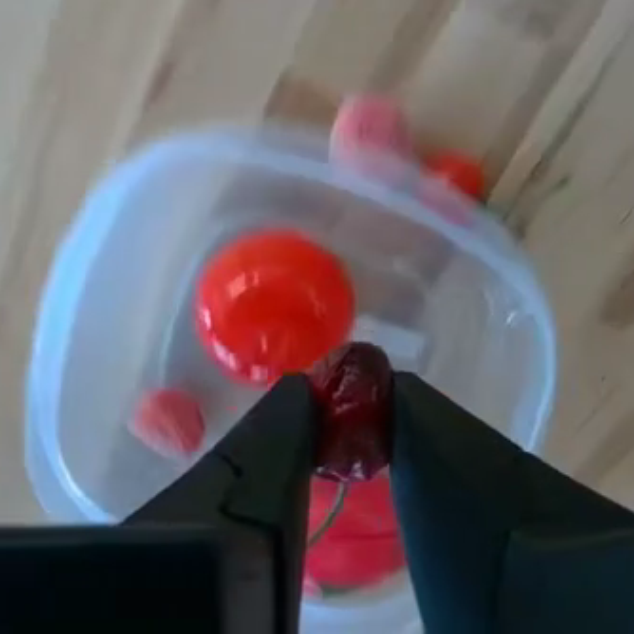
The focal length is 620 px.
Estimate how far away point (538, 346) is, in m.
0.23
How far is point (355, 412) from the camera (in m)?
0.10
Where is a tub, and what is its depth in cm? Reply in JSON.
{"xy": [80, 331], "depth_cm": 26.7}
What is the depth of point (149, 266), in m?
0.25
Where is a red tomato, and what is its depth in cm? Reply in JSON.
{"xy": [276, 304], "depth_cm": 20.5}
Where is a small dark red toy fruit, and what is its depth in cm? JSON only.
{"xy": [355, 384], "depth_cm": 10.0}
